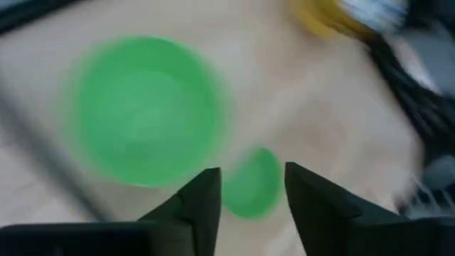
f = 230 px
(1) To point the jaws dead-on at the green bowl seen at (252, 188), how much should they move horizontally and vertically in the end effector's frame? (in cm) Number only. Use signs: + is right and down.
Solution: [3, 18]
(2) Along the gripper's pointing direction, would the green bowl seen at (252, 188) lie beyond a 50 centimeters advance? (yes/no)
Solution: No.
